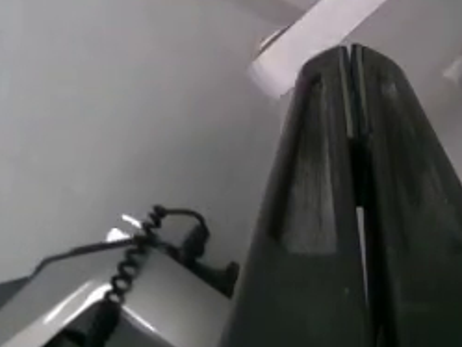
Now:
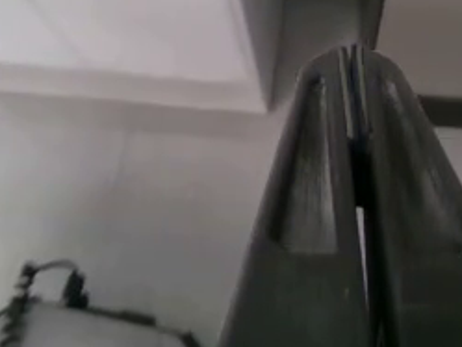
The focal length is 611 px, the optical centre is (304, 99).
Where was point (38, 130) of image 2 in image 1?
[203, 6]
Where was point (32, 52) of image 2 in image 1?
out of view
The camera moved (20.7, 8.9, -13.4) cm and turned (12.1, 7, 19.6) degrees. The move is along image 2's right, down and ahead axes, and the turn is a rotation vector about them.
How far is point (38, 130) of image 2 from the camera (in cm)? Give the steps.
Match in image 1: (203, 6)
Lens distortion: small
Without the rotation = (203, 6) rotated by (-12.1, -7, -19.6) degrees = (122, 186)
Shift in x = 122 − 38 = 84 px
Pixels from centre = 122 − 304 = -182 px
Depth = (focal length × move right − pixels from centre × move ahead) ÷ shift = (611 × 20.7 − (-182) × (-13.4)) ÷ 84 = (12647.7 − 2438.8) ÷ 84 = 10208.9 ÷ 84 = 121.5 cm
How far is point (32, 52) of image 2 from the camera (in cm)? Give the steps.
Match in image 1: out of view, so can't triangulate
Depth ≈ 103.9 cm
